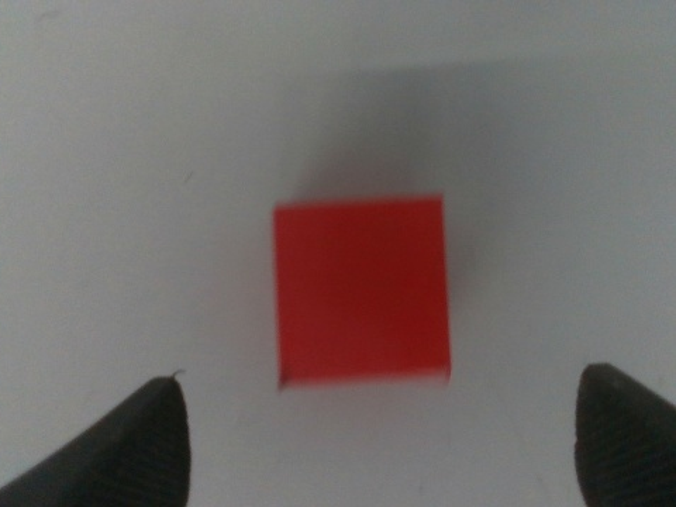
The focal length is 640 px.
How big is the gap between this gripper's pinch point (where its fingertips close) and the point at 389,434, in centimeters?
11.8

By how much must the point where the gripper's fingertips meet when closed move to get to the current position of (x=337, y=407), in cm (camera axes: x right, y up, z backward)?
(-1.0, -2.7, -11.2)

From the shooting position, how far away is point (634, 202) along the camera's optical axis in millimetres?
233

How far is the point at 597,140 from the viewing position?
0.233 meters

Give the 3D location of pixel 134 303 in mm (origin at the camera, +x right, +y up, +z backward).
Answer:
(-72, -18, -230)

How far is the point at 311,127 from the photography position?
232 mm

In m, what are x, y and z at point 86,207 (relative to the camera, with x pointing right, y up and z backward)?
(-0.089, 0.016, -0.231)

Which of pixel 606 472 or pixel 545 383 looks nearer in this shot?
pixel 606 472

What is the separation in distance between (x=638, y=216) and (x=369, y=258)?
11.8 cm

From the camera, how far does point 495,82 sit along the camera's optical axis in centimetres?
23.4

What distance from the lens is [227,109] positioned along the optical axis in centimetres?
23.2

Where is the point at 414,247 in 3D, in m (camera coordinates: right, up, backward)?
(0.021, 0.002, -0.176)

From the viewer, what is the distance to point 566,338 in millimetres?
232

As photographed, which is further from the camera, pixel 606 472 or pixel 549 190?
pixel 549 190

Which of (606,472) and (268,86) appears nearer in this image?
(606,472)

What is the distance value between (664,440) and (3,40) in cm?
24.0

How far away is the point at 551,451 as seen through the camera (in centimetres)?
23.1

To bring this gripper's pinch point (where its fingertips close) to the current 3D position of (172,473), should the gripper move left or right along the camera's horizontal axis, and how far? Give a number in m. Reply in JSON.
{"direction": "left", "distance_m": 0.037}

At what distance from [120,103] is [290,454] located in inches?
5.48

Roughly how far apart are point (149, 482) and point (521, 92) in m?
0.190

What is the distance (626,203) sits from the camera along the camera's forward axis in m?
0.233

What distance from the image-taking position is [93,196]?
23.1 centimetres

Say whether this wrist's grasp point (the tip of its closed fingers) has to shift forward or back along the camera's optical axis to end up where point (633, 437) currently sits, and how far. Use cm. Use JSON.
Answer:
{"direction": "back", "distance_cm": 2.5}

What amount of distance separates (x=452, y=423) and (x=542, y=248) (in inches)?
2.84

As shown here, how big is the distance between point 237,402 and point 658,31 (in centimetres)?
20.7
